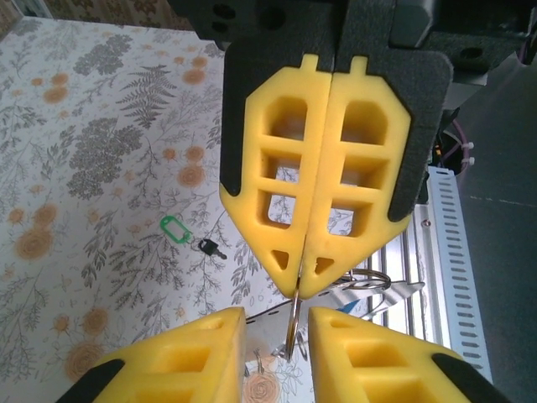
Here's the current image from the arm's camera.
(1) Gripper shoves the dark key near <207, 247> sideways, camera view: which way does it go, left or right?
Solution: Left.
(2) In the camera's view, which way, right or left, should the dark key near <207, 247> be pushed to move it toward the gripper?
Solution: Right.
